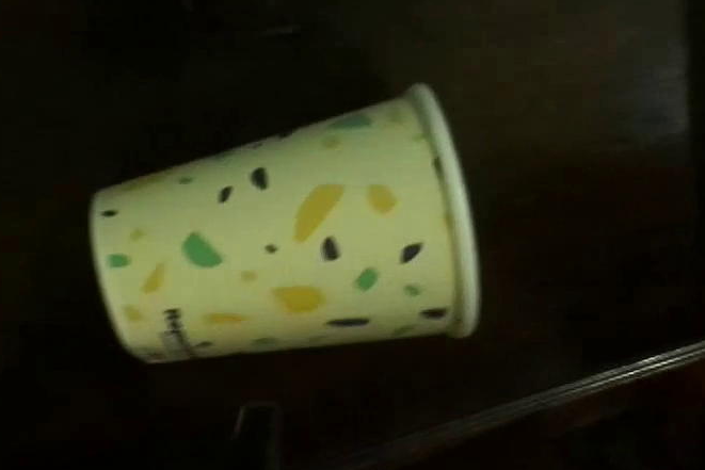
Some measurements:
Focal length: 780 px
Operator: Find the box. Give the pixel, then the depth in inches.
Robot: not in frame
